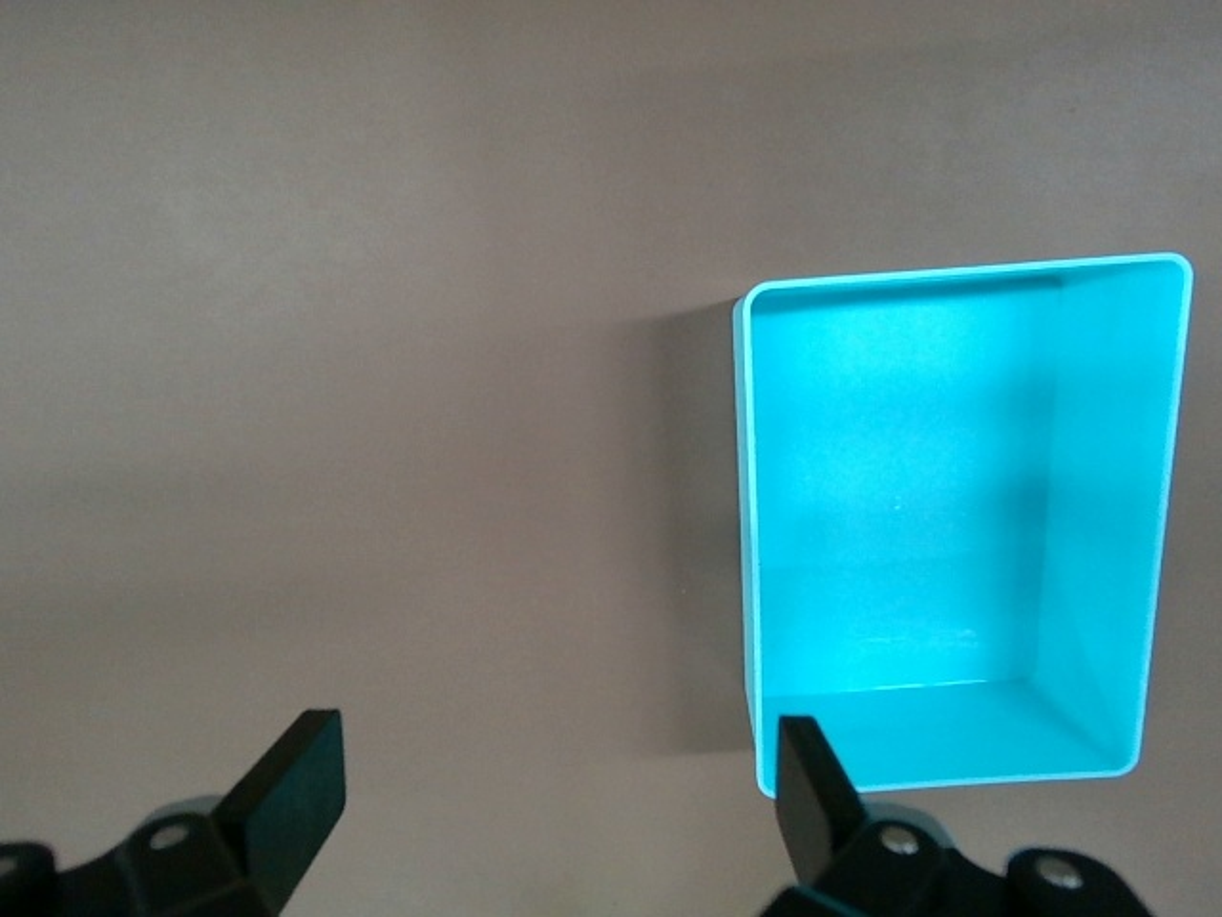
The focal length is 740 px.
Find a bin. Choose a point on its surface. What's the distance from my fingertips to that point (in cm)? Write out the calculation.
Where the fingertips would meet: pixel (567, 730), depth ≈ 16.4 cm
Bin: pixel (955, 537), depth ≈ 53.2 cm
Ahead = object depth - fingertip depth = 53.2 - 16.4 = 36.8 cm
Right of the fingertips ≈ 25.7 cm
Down from the fingertips ≈ -0.5 cm
Total distance = √(ahead² + right² + down²) = √(36.8² + 25.7² + (-0.5)²) = 44.9 cm
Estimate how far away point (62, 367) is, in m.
0.507
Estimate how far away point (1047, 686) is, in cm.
53.7
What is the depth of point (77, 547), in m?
0.536
